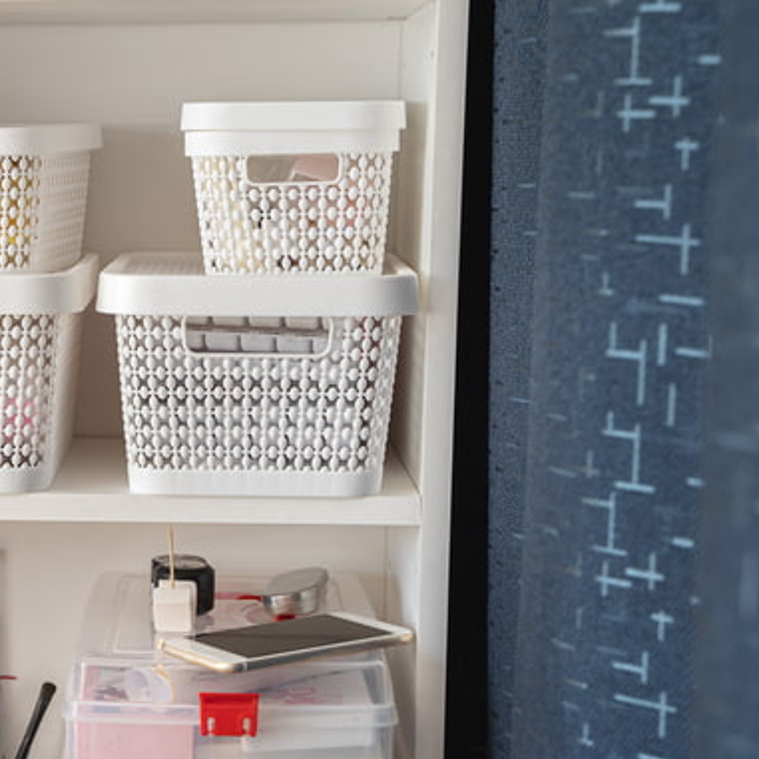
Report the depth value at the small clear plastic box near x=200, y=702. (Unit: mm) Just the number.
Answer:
1347
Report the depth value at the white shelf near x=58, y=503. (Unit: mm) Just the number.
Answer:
1381
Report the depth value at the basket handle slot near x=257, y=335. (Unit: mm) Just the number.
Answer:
1357
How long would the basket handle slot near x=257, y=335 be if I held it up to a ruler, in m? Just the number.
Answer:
0.085
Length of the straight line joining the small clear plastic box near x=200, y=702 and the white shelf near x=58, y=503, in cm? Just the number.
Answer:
13.9
